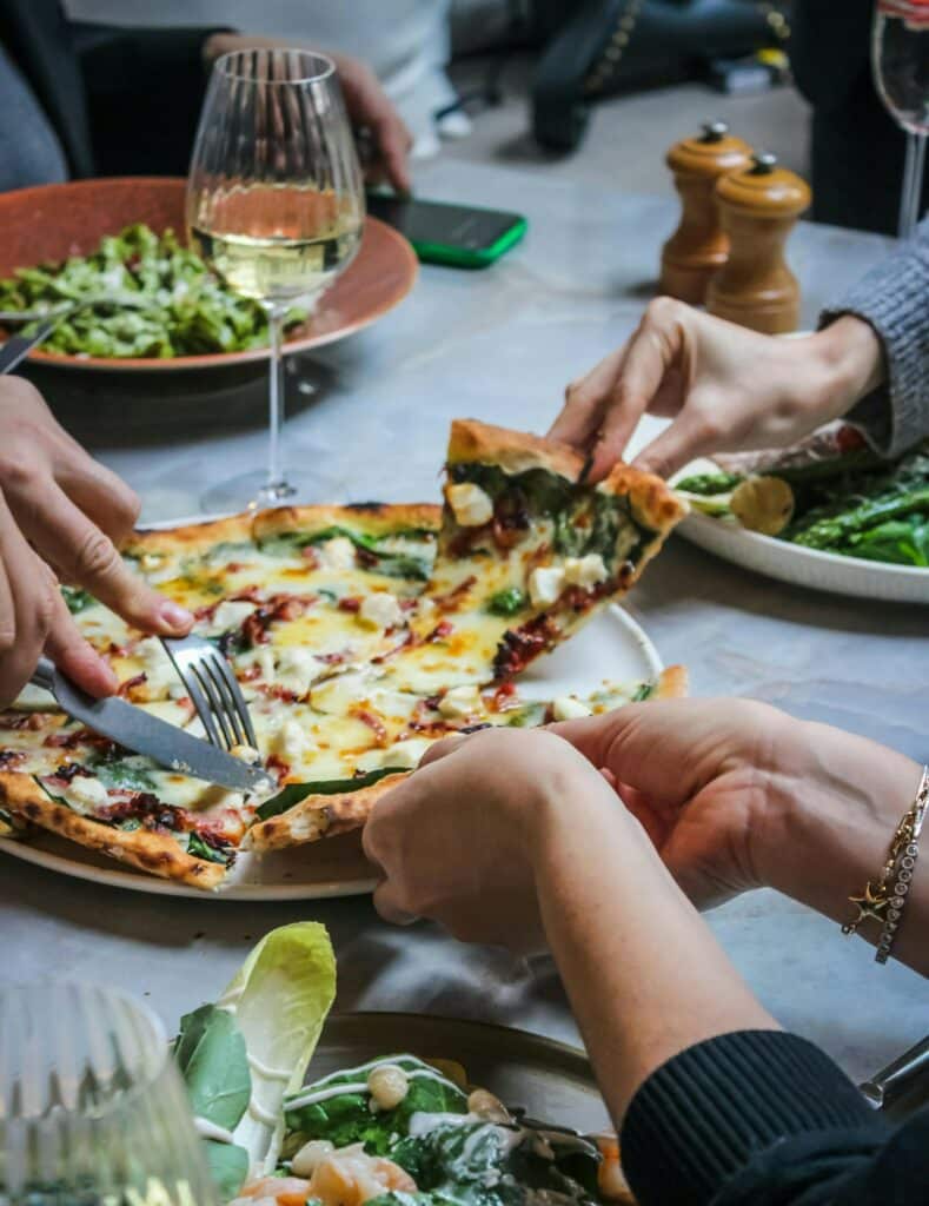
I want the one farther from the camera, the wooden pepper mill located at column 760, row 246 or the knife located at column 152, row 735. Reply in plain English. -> The more distant is the wooden pepper mill.
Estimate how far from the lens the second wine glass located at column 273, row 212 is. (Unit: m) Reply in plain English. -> It's about 1.182 m away.
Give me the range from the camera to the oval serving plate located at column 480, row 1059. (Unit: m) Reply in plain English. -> The depth is 0.811 m.
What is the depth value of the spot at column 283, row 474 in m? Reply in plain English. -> Its depth is about 1.249 m.
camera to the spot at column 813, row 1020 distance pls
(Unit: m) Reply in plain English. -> Roughly 0.877 m.
